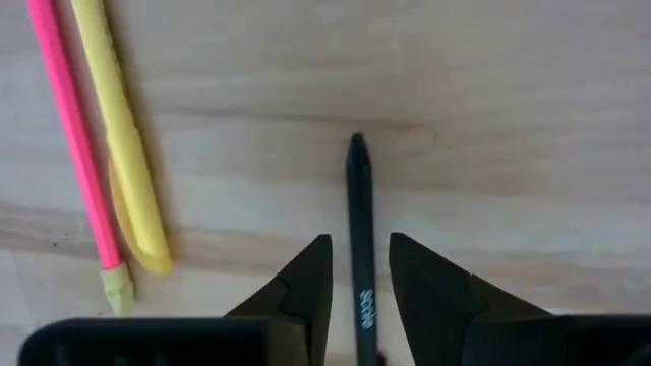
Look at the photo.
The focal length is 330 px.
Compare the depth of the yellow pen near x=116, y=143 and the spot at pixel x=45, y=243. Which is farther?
The spot at pixel x=45, y=243
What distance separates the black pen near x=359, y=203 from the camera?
13.5 cm
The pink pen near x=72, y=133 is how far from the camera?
14.4 cm
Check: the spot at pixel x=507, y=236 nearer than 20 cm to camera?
Yes
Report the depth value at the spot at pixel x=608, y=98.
11.5 cm
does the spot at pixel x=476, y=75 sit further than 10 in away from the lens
No
